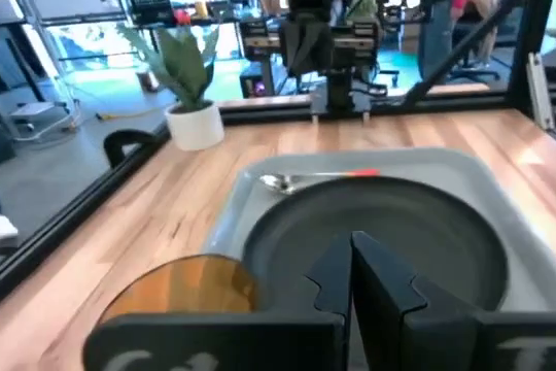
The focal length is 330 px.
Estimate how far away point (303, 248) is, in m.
0.367
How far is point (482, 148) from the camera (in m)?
0.547
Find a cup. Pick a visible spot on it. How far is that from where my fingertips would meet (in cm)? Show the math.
Where the fingertips would meet: pixel (348, 248), depth ≈ 11.0 cm
Cup: pixel (180, 289), depth ≈ 21.6 cm
Ahead = object depth - fingertip depth = 21.6 - 11.0 = 10.6 cm
Right of the fingertips ≈ -9.9 cm
Down from the fingertips ≈ 4.6 cm
Straight-line distance = sqrt(ahead^2 + right^2 + down^2) = sqrt(10.6^2 + (-9.9)^2 + 4.6^2) = 15.2 cm
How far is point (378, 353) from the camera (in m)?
0.075
